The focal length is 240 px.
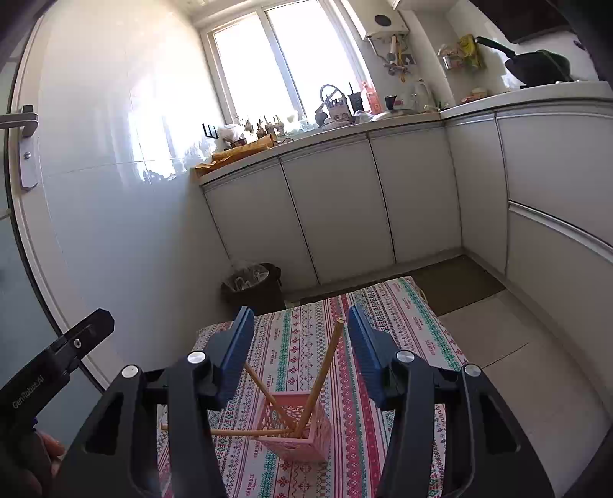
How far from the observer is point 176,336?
2.089ft

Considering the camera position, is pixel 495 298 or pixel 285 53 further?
pixel 285 53

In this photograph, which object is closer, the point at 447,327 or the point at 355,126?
the point at 447,327

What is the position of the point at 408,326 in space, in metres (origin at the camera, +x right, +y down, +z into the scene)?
(0.217, 0.146, 0.428)

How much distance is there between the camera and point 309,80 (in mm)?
1359

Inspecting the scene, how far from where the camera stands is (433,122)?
83.6cm

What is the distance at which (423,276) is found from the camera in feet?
3.478

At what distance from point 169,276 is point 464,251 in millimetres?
1349

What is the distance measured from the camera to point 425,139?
0.874m

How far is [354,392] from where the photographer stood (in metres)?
0.333

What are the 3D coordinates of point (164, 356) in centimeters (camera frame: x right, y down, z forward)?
(-39.7, 29.7, 55.4)

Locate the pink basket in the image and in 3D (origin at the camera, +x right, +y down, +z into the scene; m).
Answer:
(295,433), at (-0.009, 0.228, 0.237)

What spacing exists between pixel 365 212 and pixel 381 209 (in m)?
0.079

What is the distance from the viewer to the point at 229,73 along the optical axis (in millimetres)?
1362

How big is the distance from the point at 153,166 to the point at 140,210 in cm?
20.6

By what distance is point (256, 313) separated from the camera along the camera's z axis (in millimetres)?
956

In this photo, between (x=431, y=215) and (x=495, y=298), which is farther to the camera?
(x=431, y=215)

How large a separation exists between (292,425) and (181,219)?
81.3cm
